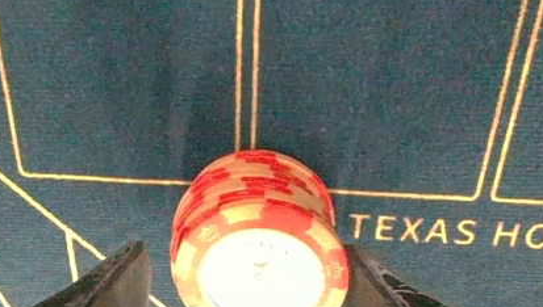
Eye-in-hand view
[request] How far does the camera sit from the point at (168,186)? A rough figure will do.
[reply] About 15 cm
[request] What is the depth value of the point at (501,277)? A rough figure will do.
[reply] About 16 cm
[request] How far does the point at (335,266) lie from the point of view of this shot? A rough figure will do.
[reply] About 12 cm
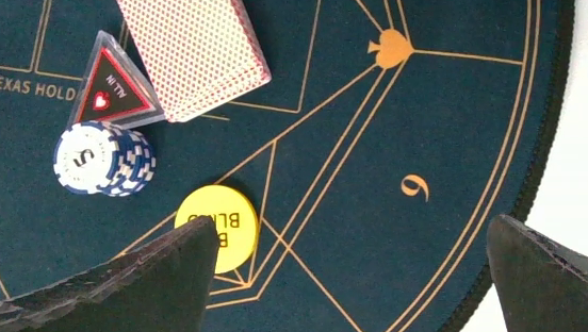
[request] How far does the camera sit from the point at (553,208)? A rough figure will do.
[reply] About 22 cm
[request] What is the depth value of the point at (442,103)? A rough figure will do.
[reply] About 24 cm
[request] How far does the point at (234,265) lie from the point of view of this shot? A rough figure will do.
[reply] About 26 cm
